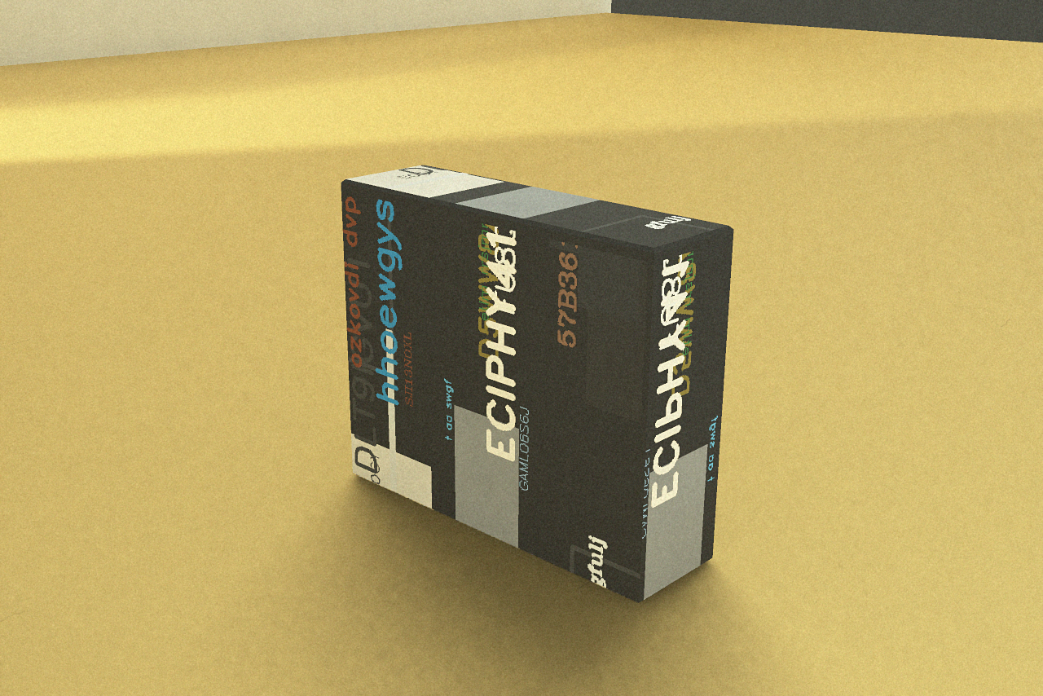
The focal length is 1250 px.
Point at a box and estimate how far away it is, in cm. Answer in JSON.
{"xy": [540, 367], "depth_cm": 26.0}
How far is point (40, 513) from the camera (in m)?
0.295
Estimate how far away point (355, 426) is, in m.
0.310
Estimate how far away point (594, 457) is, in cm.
25.6
